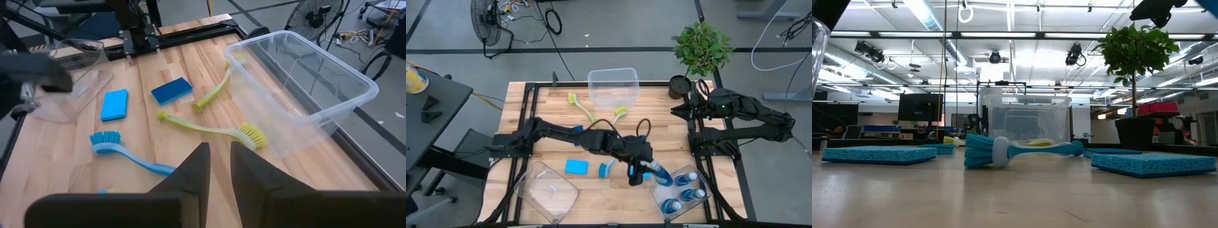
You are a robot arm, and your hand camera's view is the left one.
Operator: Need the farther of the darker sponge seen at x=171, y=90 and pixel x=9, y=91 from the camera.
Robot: darker sponge seen at x=171, y=90
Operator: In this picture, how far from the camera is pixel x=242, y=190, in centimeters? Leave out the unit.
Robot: 8.3
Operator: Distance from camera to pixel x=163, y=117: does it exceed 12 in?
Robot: yep
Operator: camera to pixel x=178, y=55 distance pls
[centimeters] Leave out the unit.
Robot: 72.3
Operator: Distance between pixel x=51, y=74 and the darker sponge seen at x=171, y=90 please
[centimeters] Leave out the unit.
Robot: 42.0
